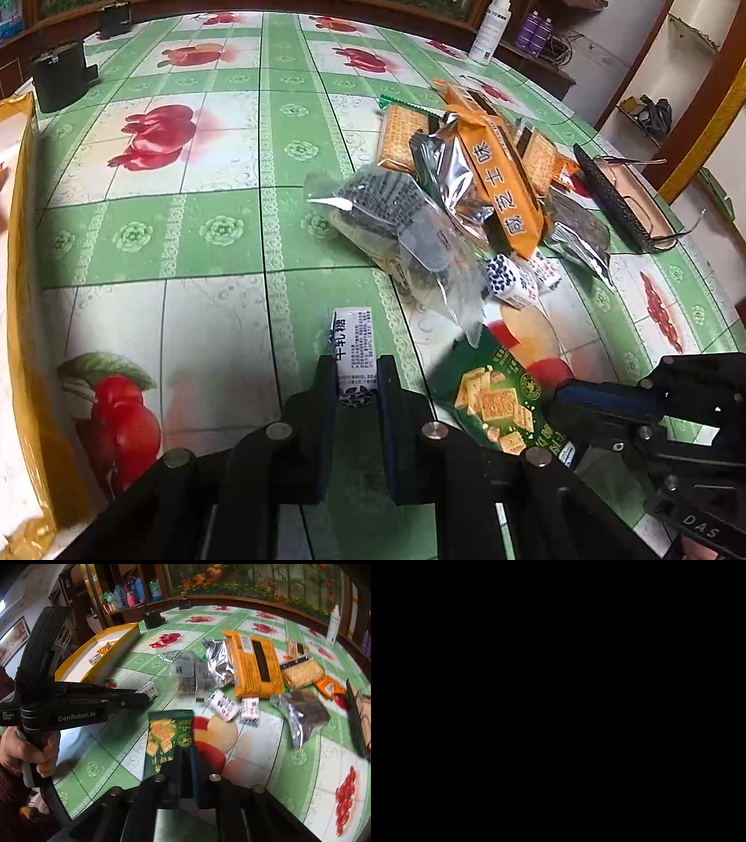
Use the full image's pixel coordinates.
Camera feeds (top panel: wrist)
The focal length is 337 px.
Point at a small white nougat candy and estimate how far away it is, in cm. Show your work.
Location: (354, 355)
Edge pixels: (334, 358), (375, 353)
Apparent size = √((375 − 334)² + (358 − 353)²) = 41 px
Physical size ≈ 1.4 cm
Depth = focal length × physical size / apparent size = 337 × 1.4 / 41 = 11.5 cm
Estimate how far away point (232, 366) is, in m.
0.124
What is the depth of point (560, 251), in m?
0.214
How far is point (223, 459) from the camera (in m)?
0.072
